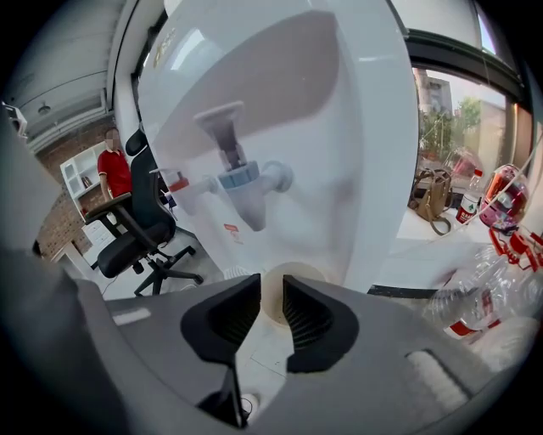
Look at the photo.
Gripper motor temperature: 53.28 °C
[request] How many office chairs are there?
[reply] There is one office chair.
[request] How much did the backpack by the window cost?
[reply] Can't tell from the photo.
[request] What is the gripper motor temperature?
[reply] The gripper motor temperature is 53.28 °C.
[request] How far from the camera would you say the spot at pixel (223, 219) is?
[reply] About 0.197 metres
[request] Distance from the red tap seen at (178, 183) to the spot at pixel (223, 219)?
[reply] About 0.089 metres
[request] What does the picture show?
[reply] A gripper is at a pale cup below the taps of a white water dispenser, with an office chair and a person in red to the left and plastic bottles to the right.
